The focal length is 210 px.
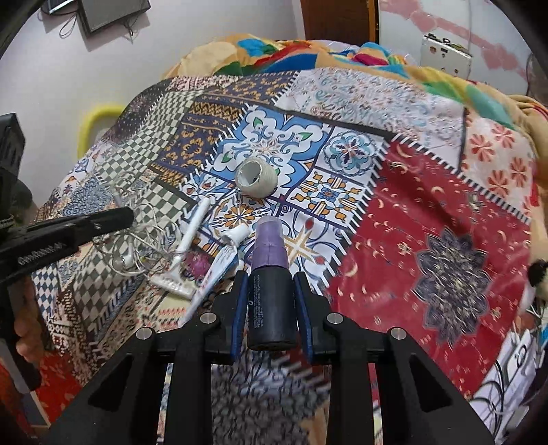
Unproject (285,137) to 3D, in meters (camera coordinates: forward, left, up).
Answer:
(0.250, -0.023, 0.113)

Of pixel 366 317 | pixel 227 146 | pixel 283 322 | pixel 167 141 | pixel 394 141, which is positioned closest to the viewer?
pixel 283 322

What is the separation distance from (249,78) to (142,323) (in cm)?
41.9

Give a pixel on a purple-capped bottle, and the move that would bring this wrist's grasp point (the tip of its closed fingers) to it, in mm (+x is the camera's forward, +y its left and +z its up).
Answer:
(270, 274), offset (-21, -1, 12)

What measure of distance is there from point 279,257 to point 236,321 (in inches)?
1.89

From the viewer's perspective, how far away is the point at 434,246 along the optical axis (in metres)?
0.151

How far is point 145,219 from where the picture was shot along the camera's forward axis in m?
0.234

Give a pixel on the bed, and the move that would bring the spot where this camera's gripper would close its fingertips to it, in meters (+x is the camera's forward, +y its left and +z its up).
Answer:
(427, 211), offset (0.038, -0.159, 0.051)

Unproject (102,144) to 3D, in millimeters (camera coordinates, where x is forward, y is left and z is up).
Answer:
(410, 446, 221)

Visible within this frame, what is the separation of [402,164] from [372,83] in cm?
12.6

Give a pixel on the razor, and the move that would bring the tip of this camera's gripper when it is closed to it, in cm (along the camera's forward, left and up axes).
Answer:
[187,246], offset (6.9, 8.1, 1.7)

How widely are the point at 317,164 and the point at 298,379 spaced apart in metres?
0.210

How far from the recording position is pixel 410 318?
12.6 cm

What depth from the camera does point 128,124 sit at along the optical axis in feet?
1.411

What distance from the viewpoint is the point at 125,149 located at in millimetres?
363

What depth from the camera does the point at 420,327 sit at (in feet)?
0.393

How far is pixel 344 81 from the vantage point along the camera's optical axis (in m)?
0.224

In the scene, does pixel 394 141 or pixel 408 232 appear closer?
pixel 408 232

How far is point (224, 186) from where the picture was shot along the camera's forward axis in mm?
236

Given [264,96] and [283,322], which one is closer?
[283,322]
